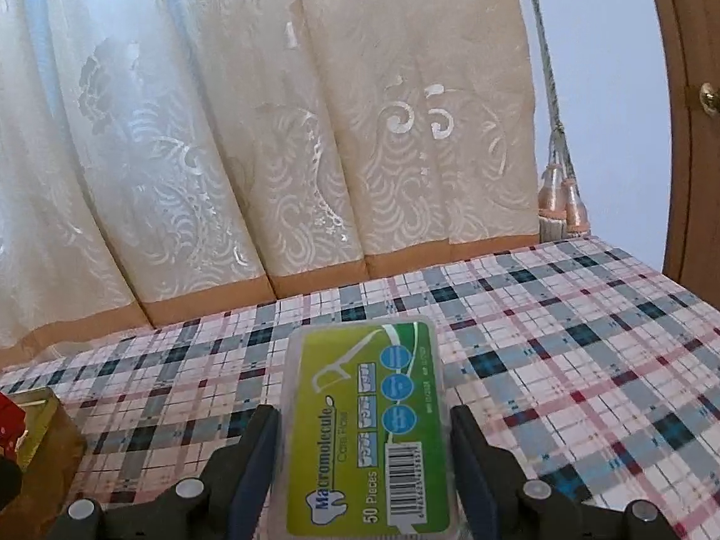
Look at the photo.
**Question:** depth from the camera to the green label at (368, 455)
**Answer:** 10.0 centimeters

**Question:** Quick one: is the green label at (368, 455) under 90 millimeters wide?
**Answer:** yes

